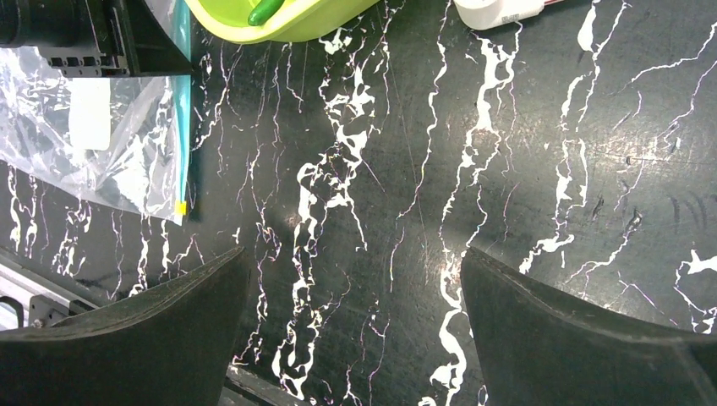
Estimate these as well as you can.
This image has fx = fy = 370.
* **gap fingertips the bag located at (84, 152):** 0.448 metres
